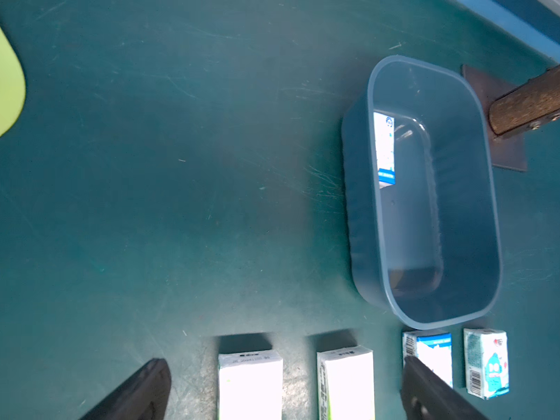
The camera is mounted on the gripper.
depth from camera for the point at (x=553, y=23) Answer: I'd estimate 412 millimeters.
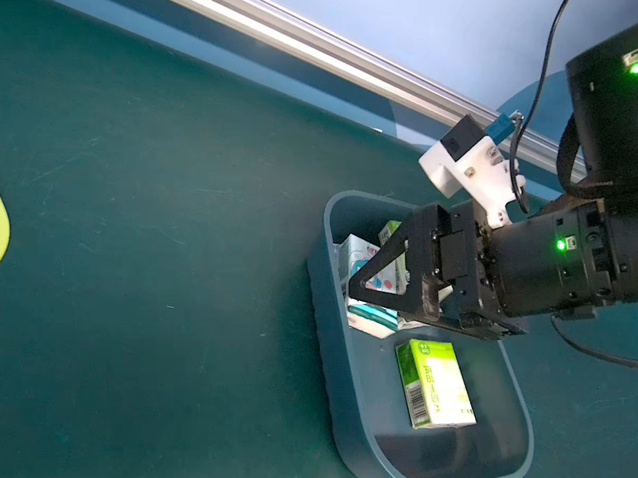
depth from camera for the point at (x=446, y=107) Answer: I'd estimate 551 millimeters.
